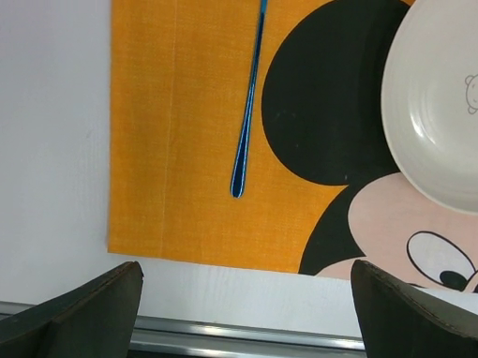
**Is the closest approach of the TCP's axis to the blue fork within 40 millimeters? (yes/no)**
no

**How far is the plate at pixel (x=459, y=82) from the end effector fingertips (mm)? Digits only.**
255

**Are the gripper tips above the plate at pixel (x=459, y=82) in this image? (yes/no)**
no

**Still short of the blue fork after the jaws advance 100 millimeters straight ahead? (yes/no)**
yes

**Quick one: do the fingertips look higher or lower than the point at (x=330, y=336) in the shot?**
higher

